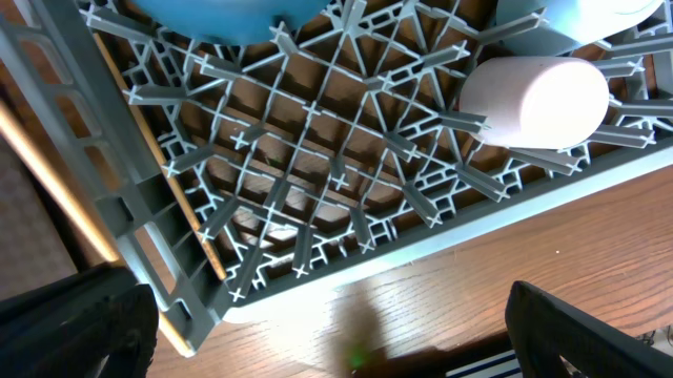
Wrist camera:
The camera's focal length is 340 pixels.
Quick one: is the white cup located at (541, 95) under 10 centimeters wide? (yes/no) Yes
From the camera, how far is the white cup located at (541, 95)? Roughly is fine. Looking through the camera, the white cup located at (541, 95) is about 8 inches away.
